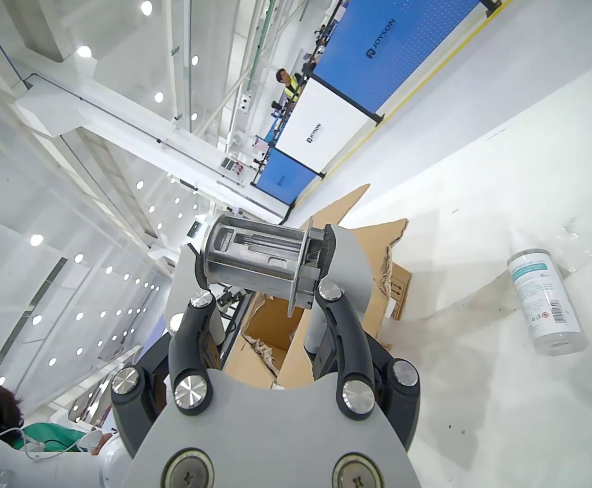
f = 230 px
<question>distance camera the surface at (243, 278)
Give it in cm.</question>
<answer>Around 11 centimeters</answer>
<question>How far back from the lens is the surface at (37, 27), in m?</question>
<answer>Around 1.99 meters</answer>
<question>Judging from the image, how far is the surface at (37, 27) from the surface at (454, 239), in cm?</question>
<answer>Around 435 centimeters</answer>
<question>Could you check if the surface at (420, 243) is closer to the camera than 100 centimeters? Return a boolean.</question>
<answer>True</answer>
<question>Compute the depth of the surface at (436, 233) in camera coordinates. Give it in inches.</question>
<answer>Around 16 inches</answer>
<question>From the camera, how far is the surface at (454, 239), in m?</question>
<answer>Around 0.36 meters</answer>
